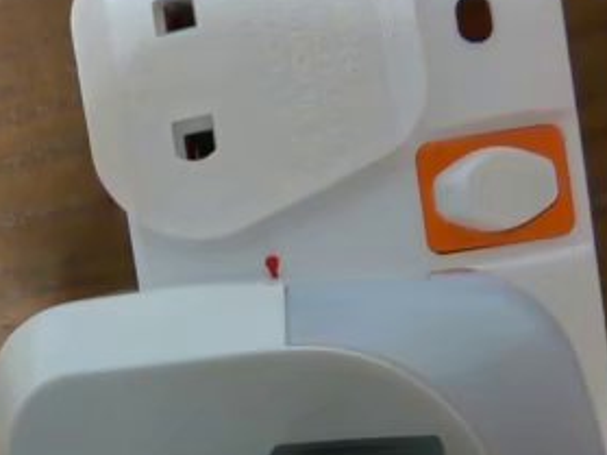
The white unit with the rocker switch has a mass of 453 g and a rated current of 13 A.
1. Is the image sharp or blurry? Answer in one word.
Blurry
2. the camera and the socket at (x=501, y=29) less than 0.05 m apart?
no
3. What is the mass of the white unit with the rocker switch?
The white unit has a mass of 453 g.
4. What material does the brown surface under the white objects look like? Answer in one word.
Wood
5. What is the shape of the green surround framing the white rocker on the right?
The surround is not green but orange, and it is roughly square with rounded corners.
